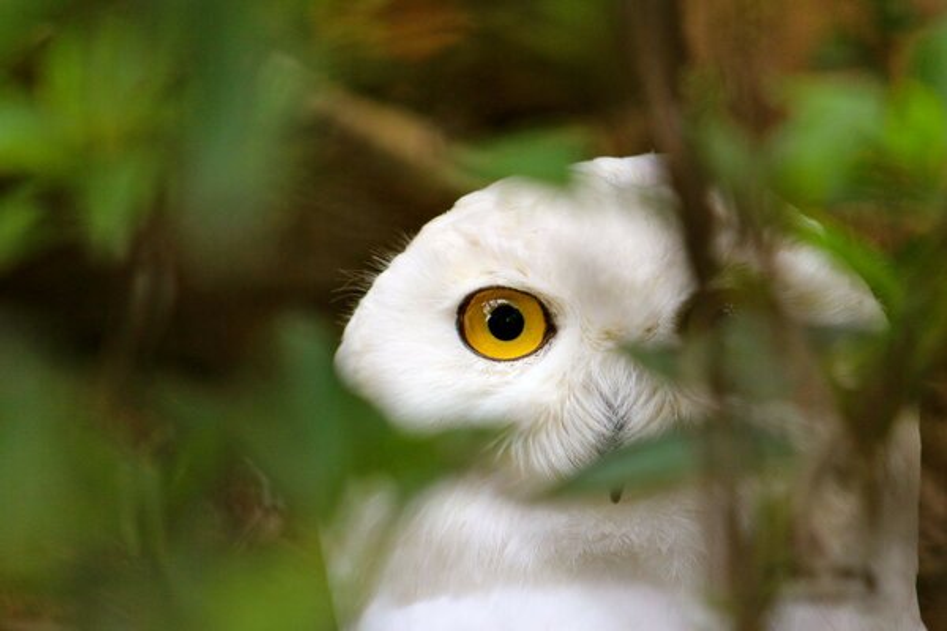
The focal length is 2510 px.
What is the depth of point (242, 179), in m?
0.489
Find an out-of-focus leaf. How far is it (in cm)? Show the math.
Location: (671, 461)
Edge pixels: (554, 489), (785, 442)
Span in pixels = √((785 − 554)² + (489 − 442)²) = 236 px
True span ≈ 5.0 cm
Distance from the camera = focal length × true span ÷ span in pixels = 2510 × 5.0 ÷ 236 = 53.2 cm
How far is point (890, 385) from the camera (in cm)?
51.3
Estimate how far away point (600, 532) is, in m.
0.782
